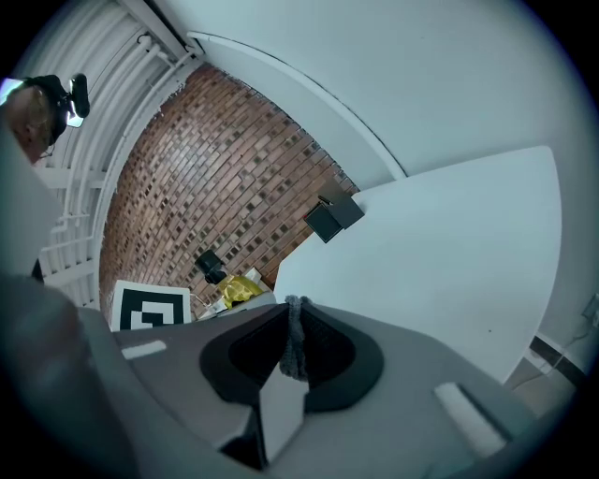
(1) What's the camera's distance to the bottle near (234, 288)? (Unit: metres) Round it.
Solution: I'd estimate 0.18 m.
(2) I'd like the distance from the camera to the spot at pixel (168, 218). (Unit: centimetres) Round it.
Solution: 82 cm.
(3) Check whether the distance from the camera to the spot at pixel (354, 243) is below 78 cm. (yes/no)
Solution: Yes
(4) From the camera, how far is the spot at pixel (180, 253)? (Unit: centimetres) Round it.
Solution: 86 cm.
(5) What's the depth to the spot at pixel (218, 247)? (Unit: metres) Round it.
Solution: The spot at pixel (218, 247) sits about 0.86 m away.
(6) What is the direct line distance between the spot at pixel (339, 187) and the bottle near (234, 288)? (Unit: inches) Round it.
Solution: Around 17 in.
